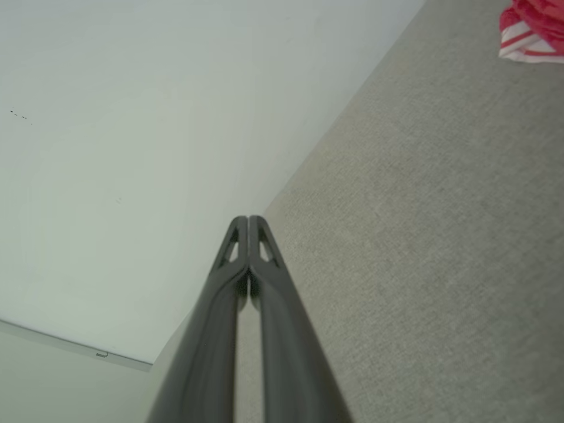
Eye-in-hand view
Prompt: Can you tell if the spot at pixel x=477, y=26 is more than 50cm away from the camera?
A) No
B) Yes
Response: A)

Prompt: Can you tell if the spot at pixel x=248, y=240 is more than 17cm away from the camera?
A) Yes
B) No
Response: B)

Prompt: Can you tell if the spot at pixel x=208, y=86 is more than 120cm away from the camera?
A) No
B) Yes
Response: A)

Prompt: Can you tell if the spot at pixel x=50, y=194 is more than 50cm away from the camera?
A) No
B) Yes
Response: B)

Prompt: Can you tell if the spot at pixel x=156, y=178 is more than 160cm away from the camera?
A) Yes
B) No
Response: B)

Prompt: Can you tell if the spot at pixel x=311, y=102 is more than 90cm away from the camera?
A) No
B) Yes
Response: A)

